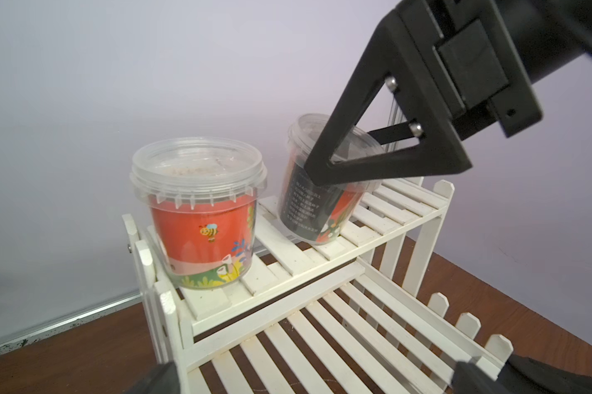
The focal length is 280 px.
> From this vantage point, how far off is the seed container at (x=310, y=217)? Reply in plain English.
The camera is 188 millimetres from the seed container at (x=310, y=217).
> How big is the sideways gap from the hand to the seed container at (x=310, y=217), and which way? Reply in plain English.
Approximately 3 millimetres to the right.
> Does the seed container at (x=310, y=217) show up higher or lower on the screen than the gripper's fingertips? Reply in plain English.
In the photo, the seed container at (x=310, y=217) appears higher than the gripper's fingertips.
